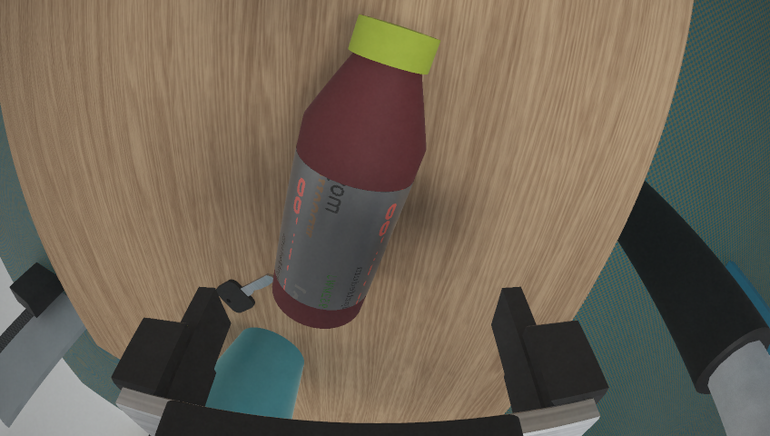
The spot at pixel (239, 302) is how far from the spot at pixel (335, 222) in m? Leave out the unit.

0.151

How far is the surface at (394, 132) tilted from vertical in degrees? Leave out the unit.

50

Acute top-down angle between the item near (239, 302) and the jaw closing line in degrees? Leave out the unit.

34

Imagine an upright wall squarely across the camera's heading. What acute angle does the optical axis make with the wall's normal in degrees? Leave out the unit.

58

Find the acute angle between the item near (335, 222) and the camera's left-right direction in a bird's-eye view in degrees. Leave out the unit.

72

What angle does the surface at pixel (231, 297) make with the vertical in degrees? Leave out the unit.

88

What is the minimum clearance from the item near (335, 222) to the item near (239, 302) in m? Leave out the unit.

0.032

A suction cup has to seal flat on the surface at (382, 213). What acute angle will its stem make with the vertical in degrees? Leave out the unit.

46

